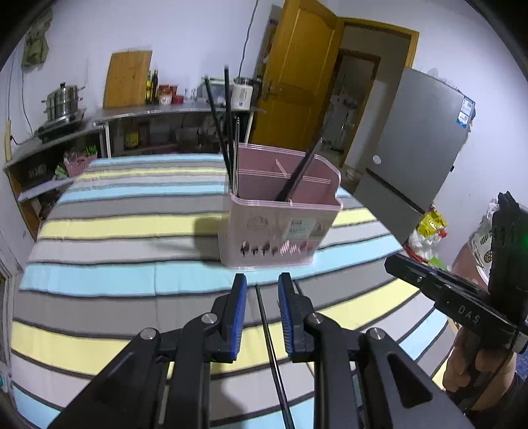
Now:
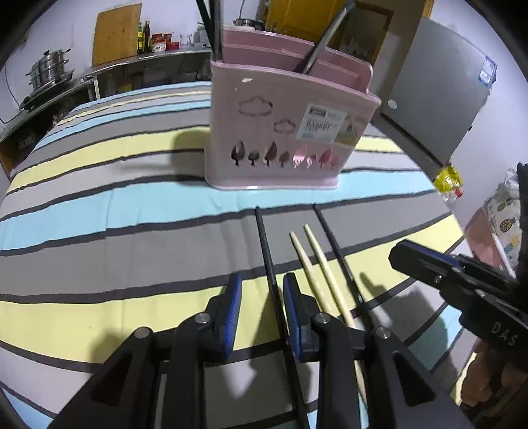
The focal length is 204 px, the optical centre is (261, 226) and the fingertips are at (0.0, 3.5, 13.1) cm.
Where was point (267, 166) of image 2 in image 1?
[263, 255]
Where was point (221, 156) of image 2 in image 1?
[234, 250]
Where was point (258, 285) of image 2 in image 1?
[258, 331]
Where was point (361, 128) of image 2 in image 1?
[328, 226]
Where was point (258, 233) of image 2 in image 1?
[257, 300]
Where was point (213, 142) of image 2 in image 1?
[228, 241]
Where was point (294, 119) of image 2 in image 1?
[281, 228]
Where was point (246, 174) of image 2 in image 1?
[249, 260]
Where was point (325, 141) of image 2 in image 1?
[302, 237]
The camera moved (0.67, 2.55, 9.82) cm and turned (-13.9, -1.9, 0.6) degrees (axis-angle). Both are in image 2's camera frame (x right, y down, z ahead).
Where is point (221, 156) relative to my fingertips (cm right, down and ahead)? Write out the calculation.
In image 1: (234, 250)
Lens distortion: too large to triangulate
Estimated depth: about 15.7 cm
Right of the camera: about -3.2 cm
Down from the camera: about -5.7 cm
Offset = (right, down, depth) - fingertips = (-3.2, -5.7, 15.7) - (0.0, 3.5, 13.1) = (-3.2, -9.2, 2.6) cm
Would the fingertips close on that exact spot? no
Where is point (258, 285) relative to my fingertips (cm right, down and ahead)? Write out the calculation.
In image 1: (258, 331)
Lens distortion: too large to triangulate
Estimated depth: about 13.5 cm
Right of the camera = (x - centre x) * depth / focal length = (258 - 261) * 13.5 / 204 = -0.2 cm
Down from the camera = (y - centre y) * depth / focal length = (285 - 226) * 13.5 / 204 = 3.9 cm
Offset = (right, down, depth) - fingertips = (-0.2, 3.9, 13.5) - (0.0, 3.5, 13.1) = (-0.2, 0.4, 0.4) cm
Would the fingertips close on that exact spot? yes
